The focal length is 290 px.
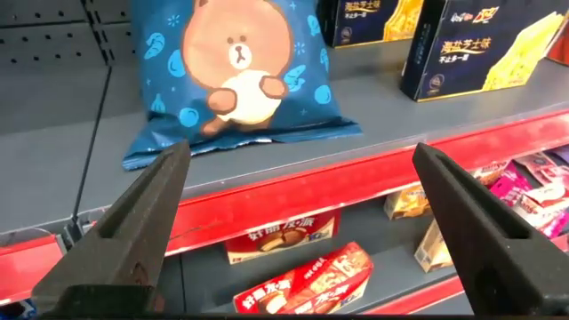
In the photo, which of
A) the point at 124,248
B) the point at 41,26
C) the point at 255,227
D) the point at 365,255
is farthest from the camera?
the point at 365,255

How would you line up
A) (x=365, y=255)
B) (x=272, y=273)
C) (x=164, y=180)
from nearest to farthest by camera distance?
(x=164, y=180) < (x=365, y=255) < (x=272, y=273)

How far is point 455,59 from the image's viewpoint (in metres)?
0.32

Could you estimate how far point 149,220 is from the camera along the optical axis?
0.08 meters

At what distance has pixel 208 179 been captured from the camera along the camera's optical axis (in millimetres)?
238

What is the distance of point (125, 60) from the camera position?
414 mm

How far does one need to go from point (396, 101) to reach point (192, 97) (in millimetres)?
237

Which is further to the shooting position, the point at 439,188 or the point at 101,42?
the point at 101,42

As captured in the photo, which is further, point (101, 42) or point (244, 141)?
point (101, 42)

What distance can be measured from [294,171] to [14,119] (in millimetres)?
297

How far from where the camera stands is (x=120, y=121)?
0.990 ft

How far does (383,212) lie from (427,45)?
0.52 metres

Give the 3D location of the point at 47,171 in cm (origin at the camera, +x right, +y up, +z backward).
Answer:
(-19.8, -1.0, -24.5)

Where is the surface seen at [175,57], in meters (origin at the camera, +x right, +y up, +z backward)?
(-0.081, 0.077, -0.221)

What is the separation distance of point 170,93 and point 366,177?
18.4 cm

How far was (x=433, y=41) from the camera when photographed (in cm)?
30.3

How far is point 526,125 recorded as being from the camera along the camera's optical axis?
0.32 meters

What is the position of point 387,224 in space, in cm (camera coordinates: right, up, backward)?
(26.0, -16.4, -73.1)

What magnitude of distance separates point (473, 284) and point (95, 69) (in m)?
0.47

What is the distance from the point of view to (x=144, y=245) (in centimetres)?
8.0

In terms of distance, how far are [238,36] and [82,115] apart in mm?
205

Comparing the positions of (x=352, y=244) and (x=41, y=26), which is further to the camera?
(x=352, y=244)

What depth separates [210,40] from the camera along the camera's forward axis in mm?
221
